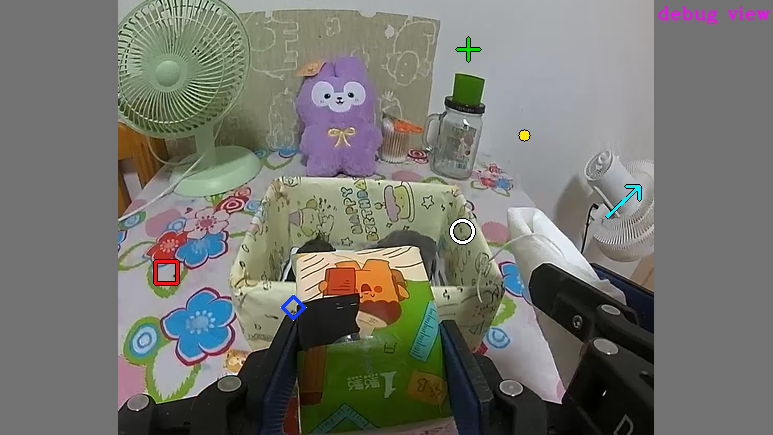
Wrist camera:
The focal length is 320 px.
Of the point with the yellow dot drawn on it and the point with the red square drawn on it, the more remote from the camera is the point with the yellow dot drawn on it.
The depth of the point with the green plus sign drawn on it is 57.1 cm.
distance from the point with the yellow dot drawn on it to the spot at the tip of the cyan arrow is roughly 33.2 cm
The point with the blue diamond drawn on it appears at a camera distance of 19.4 cm.
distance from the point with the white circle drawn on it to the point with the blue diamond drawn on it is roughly 17.2 cm
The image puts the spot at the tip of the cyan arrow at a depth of 60.8 cm.
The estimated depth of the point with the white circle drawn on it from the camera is 29.6 cm.
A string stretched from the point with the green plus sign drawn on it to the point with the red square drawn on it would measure 64.4 cm.
